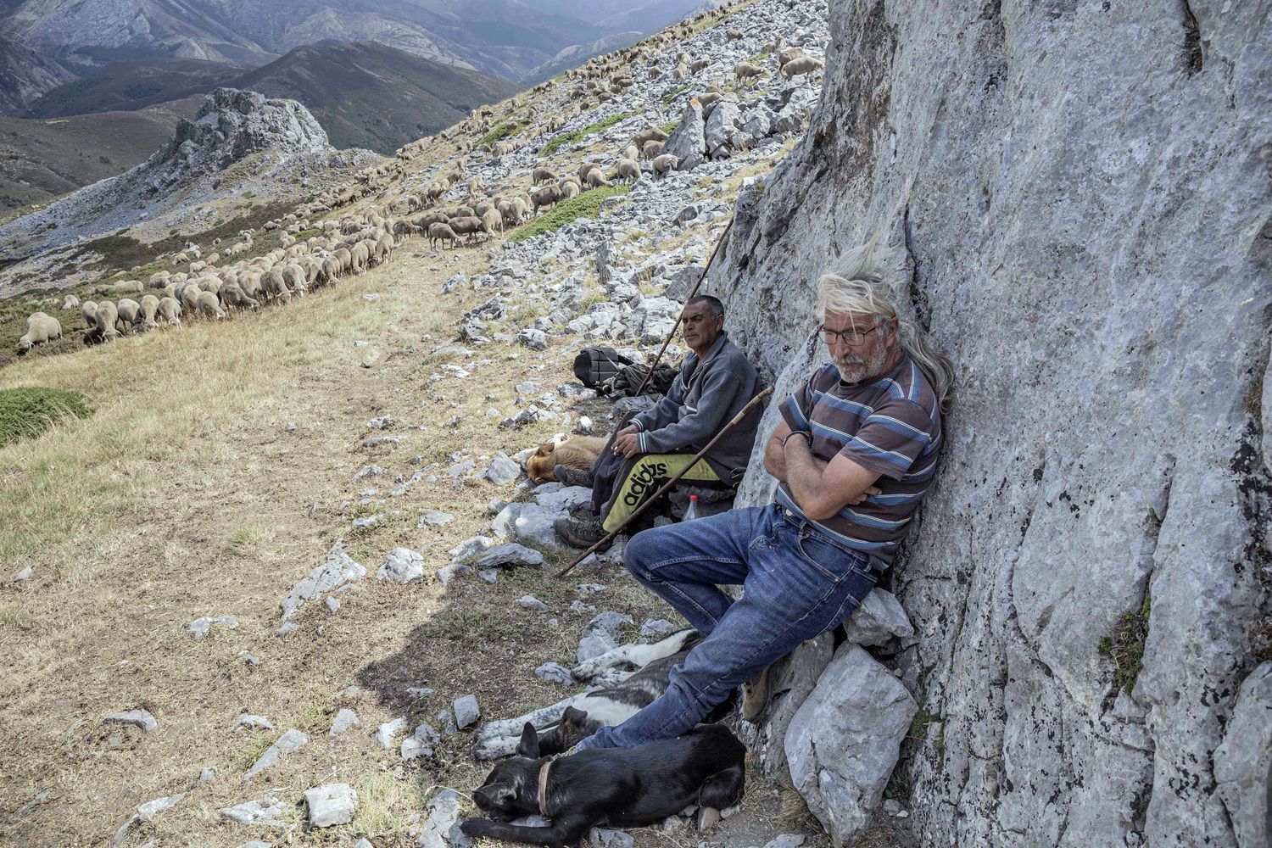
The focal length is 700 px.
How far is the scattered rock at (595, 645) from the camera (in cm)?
518.4
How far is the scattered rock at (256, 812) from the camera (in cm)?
389.8
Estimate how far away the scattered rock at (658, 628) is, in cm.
534.8
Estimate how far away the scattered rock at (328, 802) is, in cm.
386.5
